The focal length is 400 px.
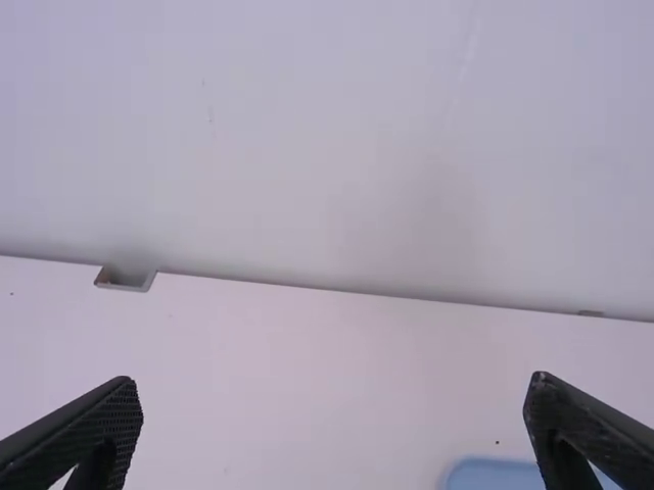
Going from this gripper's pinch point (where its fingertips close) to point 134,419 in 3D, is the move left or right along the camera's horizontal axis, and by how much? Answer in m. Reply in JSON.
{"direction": "left", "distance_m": 0.046}

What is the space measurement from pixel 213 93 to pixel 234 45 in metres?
0.05

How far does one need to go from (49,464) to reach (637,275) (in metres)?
0.56

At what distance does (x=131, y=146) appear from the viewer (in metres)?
0.39

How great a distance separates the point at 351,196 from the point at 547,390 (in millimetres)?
336

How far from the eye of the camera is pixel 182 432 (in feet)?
1.17

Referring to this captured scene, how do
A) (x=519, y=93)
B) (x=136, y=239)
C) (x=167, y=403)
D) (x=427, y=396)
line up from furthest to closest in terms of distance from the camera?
(x=136, y=239) > (x=427, y=396) > (x=167, y=403) > (x=519, y=93)

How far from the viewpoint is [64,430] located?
7.0 centimetres

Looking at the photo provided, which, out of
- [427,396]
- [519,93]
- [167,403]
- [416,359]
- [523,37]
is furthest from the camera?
[416,359]

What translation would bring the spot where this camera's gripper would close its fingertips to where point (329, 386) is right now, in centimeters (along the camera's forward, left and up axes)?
(30.4, -0.1, -10.1)

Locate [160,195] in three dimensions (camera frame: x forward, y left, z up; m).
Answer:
(0.425, 0.178, 0.058)

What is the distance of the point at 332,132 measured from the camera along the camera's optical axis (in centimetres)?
36.0

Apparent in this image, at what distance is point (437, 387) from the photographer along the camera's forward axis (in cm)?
40.8

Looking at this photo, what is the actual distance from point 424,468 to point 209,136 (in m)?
0.36

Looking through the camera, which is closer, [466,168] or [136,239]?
[466,168]

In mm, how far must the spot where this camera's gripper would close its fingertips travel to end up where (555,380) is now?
49

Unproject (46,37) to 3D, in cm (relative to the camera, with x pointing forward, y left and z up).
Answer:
(31.9, 22.6, 17.1)

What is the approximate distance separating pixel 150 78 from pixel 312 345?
29.6 cm

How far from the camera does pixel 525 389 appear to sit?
0.41m

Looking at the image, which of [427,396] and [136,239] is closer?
[427,396]

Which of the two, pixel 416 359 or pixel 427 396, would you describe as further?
pixel 416 359

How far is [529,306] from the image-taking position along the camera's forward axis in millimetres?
510

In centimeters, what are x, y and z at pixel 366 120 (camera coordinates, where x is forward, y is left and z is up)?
(34.9, -3.3, 11.3)

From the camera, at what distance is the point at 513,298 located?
502 mm

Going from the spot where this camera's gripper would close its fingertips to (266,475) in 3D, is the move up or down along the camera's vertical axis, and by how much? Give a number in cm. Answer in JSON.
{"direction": "down", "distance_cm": 15.7}

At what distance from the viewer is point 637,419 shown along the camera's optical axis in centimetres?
40.1

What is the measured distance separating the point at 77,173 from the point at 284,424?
330mm
